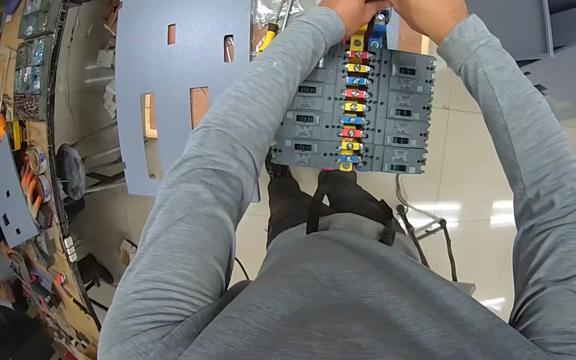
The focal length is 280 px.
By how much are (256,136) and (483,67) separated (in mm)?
252

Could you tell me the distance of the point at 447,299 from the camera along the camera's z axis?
0.775 ft

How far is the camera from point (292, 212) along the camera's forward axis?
2.385 ft

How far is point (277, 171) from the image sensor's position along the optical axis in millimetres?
1249

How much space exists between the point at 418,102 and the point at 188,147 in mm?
392

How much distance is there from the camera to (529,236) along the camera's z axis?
20.1cm

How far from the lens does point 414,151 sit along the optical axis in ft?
1.58

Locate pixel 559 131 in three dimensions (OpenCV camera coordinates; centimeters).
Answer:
(26.0, -3.8, 17.6)

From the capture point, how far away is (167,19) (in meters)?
0.57

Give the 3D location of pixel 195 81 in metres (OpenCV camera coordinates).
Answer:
(-0.223, -0.217, 0.606)

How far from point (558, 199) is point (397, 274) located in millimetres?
197

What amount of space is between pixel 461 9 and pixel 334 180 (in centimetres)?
91.5

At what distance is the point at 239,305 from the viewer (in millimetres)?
209

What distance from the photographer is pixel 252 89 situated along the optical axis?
305 millimetres

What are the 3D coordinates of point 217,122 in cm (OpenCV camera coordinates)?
(-7.9, -6.1, 29.9)

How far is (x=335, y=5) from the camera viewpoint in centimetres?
31.8
